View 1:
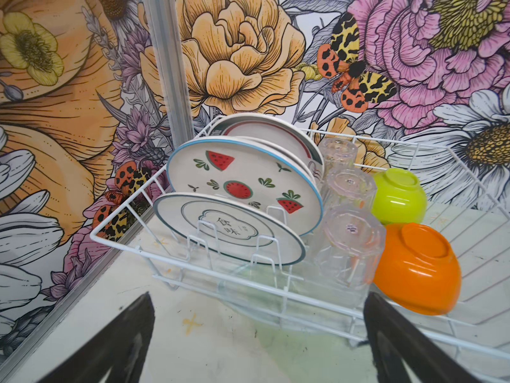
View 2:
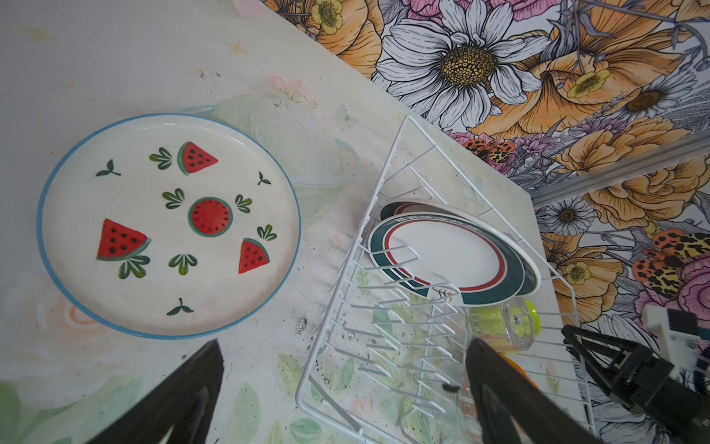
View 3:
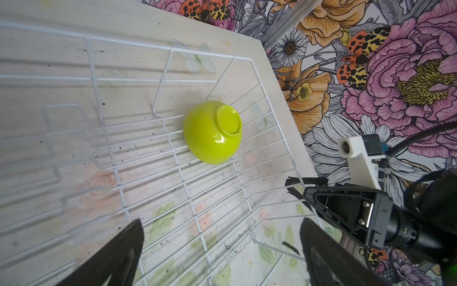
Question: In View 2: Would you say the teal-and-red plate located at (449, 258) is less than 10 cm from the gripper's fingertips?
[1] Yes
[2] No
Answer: 2

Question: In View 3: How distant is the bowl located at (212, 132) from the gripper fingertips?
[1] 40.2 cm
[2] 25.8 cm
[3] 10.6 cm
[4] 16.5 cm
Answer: 4

